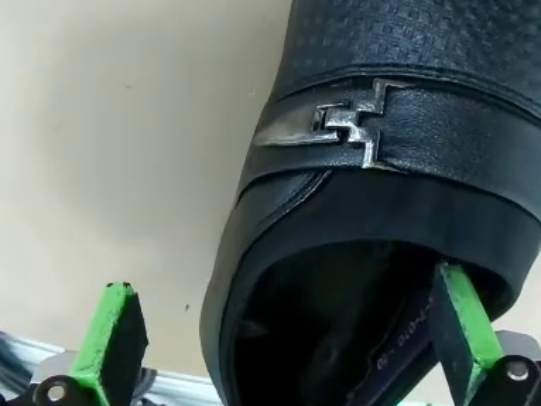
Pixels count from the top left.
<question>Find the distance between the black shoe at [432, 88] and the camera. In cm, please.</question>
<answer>approximately 11.6 cm</answer>
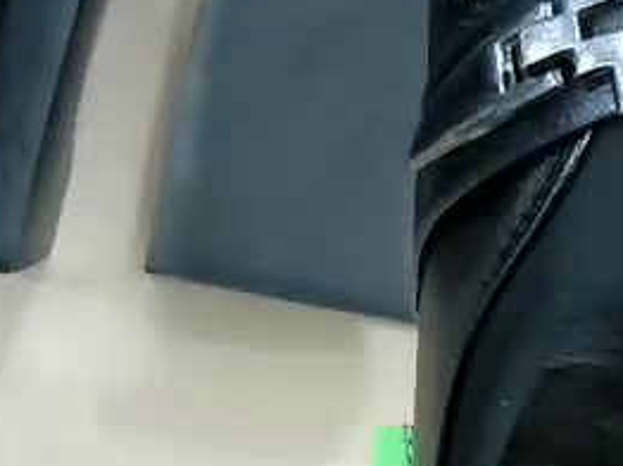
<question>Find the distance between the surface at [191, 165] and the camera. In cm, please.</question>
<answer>approximately 30.9 cm</answer>
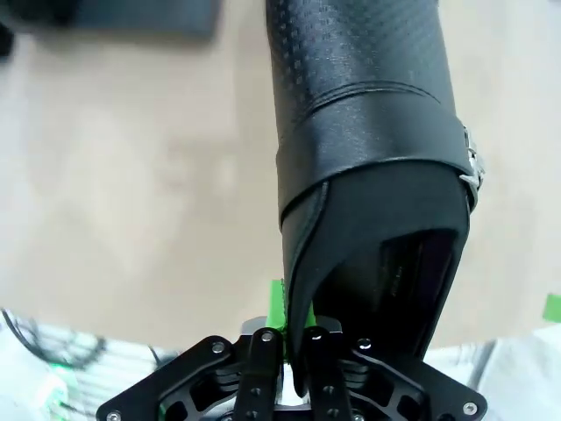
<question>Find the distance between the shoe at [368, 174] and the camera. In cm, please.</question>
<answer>approximately 8.4 cm</answer>
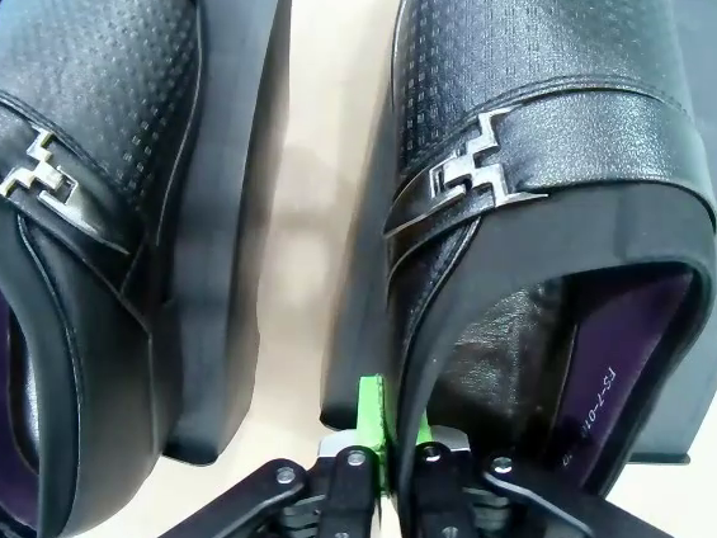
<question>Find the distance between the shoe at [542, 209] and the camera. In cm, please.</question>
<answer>approximately 7.6 cm</answer>
